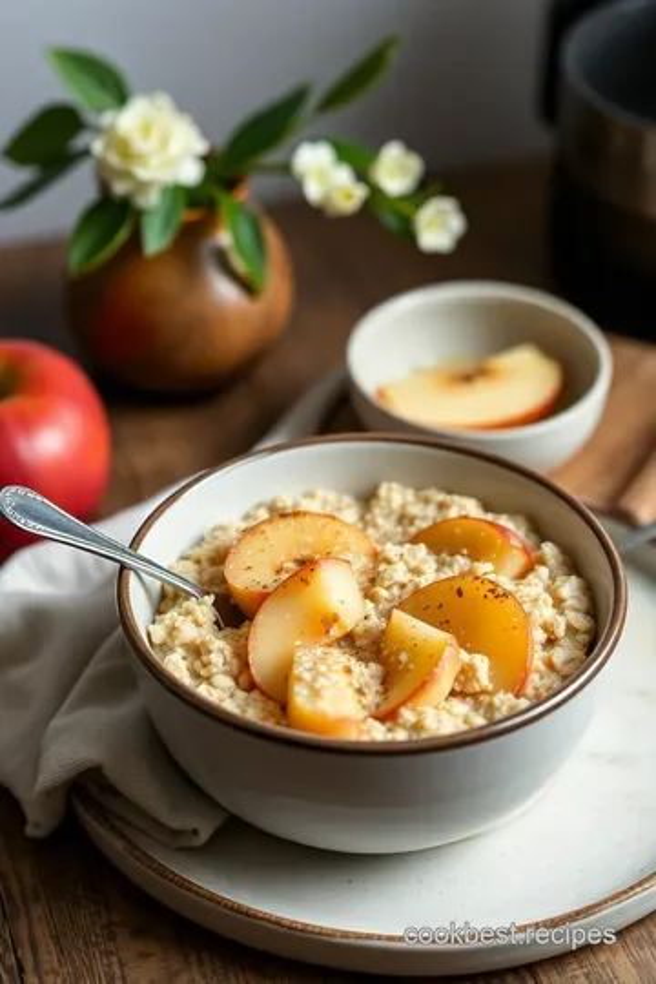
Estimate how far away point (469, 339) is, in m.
0.889
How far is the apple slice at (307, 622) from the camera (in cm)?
67.4
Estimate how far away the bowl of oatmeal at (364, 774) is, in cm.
67.2
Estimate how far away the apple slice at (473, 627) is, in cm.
66.9
